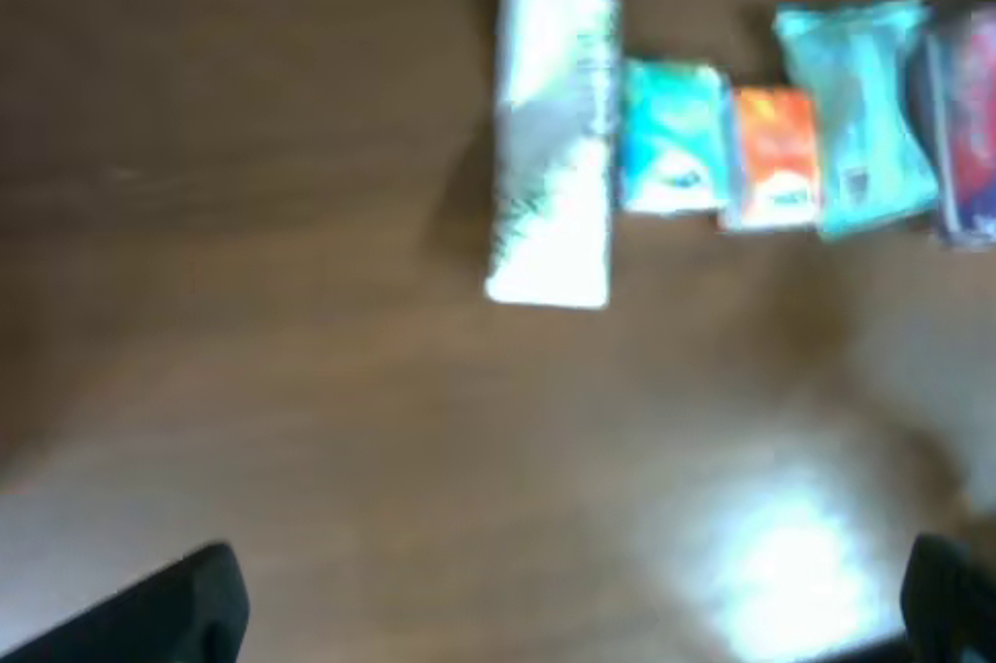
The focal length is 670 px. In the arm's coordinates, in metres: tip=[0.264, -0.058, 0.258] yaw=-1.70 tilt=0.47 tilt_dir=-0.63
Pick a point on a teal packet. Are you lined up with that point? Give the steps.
Teal packet: at (849, 48)
Spot straight below the gripper: (455, 380)
Error right in the image ≈ 0.208 m
Error up in the image ≈ 0.183 m
Image right, in the arm's axes = (cos(yaw), sin(yaw)) = (cos(-1.70), sin(-1.70)) = (-0.129, -0.992)
Image up, in the arm's axes = (-sin(yaw), cos(yaw)) = (0.992, -0.129)
Move = error right × image right + error up × image up = 0.208 × (-0.129, -0.992) + 0.183 × (0.992, -0.129) = (0.155, -0.230) m
Goal = tip + move = (0.264, -0.058) + (0.155, -0.230) = (0.419, -0.288) m
Distance to move = √(0.155² + (-0.230)²) = 0.277 m
Lined up (within 0.02 m)? 0.277 ≥ 0.02, so no
